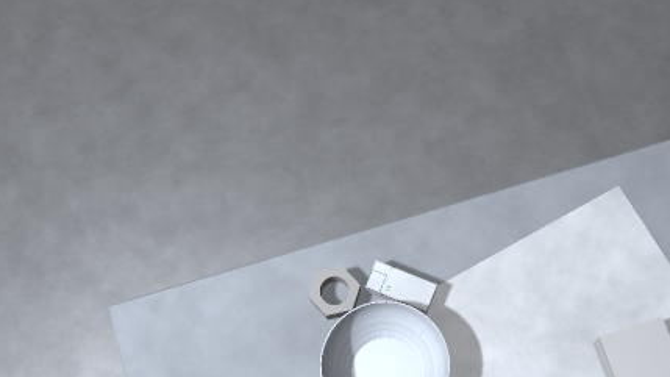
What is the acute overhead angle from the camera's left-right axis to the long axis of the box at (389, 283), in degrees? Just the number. 23
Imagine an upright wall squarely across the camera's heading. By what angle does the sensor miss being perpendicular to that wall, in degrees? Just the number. 19
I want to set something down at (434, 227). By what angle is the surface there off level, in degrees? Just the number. 0
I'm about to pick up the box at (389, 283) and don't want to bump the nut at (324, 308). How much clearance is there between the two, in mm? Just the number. 4
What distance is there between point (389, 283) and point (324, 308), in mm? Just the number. 59
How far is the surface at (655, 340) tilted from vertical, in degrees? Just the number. 90
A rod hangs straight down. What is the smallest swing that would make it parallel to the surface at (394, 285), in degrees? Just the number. 90
